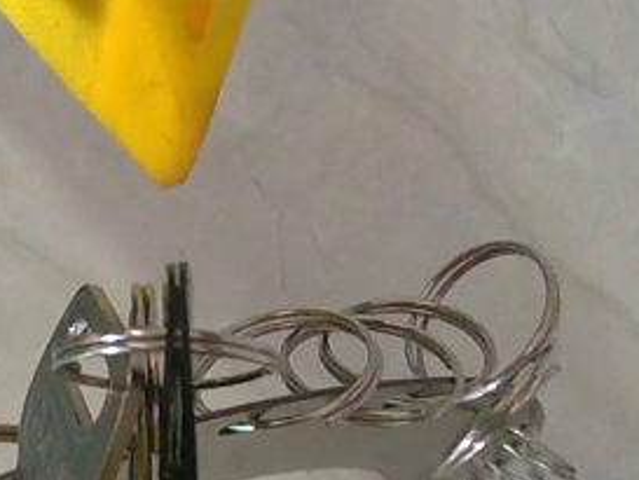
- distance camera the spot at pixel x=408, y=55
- 23.0 inches
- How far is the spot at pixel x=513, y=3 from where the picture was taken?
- 25.0 inches
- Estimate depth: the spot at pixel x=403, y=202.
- 20.4 inches
